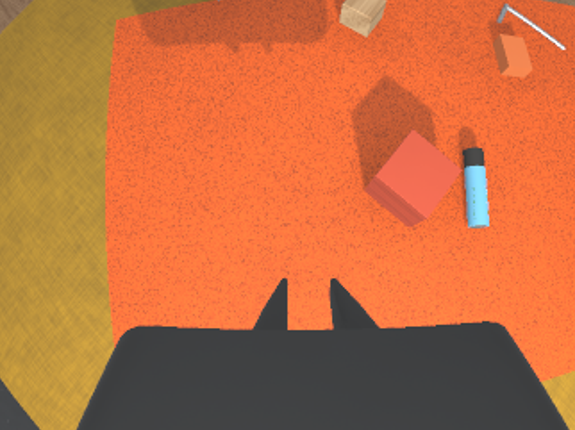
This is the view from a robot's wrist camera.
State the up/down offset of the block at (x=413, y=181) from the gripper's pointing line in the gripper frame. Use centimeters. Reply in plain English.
The up/down move of the end effector in its own frame that lines it up with the block at (x=413, y=181) is 1.3 cm up.
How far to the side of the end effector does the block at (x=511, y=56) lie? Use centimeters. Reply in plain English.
The side offset from the fingertips to the block at (x=511, y=56) works out to 20.4 cm right.
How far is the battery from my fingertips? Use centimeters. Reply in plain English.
From the end effector fingertips to the battery it is 19.6 cm.
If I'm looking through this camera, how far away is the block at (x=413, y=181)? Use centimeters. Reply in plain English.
The block at (x=413, y=181) appears at a camera distance of 26.4 cm.
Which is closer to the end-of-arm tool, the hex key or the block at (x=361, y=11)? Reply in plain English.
In the comparison of the hex key and the block at (x=361, y=11), the gripper's nearest is the block.
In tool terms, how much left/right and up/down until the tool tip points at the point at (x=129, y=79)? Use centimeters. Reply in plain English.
In the wrist camera view, aligning the jaws with the point at (x=129, y=79) takes a move of 15.6 cm left and 8.0 cm up.
